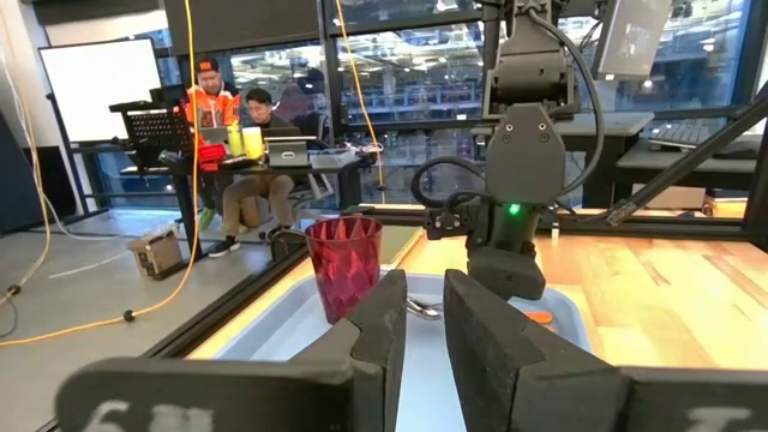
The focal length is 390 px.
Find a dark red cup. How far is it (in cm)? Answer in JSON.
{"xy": [355, 258], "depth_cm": 43.5}
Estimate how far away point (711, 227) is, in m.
0.667
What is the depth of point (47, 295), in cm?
265.8
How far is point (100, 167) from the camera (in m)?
4.139
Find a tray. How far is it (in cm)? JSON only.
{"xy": [292, 324], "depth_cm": 46.0}
